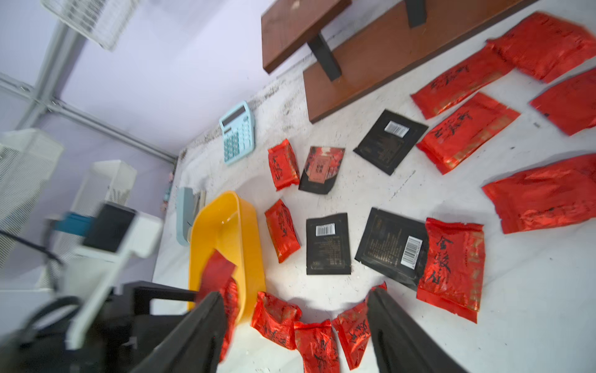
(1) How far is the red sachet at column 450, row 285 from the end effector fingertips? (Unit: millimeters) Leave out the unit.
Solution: 206
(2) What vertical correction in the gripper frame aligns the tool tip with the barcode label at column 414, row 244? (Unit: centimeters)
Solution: 10.1 down
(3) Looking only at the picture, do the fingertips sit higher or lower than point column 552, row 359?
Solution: higher
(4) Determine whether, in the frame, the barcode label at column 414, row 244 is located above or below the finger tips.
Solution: above
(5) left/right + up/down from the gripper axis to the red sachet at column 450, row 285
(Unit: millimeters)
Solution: 160 to the right, then 97 down
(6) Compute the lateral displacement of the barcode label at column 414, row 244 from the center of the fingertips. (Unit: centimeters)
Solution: 15.5 to the right
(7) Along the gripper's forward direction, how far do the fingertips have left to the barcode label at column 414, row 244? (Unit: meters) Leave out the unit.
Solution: 0.148
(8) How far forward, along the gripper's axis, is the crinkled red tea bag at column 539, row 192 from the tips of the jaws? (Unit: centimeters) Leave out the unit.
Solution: 12.3
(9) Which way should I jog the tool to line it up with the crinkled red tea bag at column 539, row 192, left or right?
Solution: right
